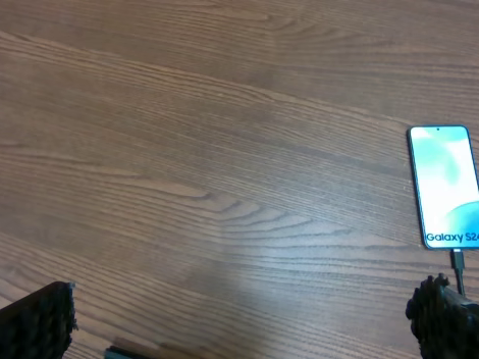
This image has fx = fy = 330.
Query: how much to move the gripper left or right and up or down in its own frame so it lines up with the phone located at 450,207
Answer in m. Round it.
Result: Move the gripper 0.27 m right and 0.13 m down.
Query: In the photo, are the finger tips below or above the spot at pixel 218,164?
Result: The finger tips appear below the spot at pixel 218,164 in the photo.
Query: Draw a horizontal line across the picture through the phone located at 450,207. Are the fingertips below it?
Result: Yes.
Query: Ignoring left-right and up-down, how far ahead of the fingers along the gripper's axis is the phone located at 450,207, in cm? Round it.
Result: I'd say 28 cm.
